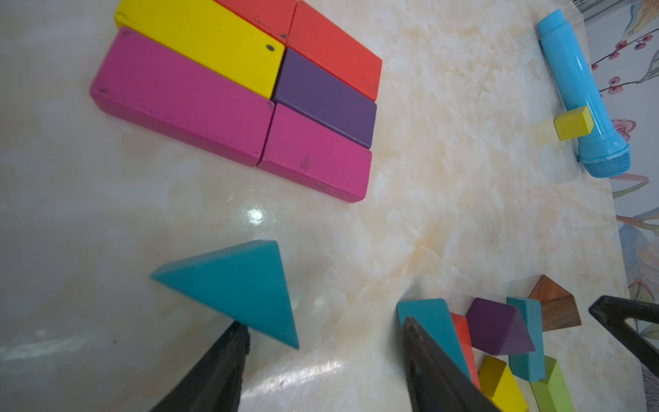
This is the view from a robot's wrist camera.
I want to know how far the teal block at (527, 364) is from the camera. No need to be exact.
~192 millimetres.
Please report the distance between the lens and the yellow brick at (197, 27). No need to be exact.
~96 millimetres.
Is the yellow brick at (197, 27) leftward or rightward of the gripper?
Left.
Should the gripper go up or down in the onboard camera view so it's aimed squarely at the teal block at (527, 364)?
Down.
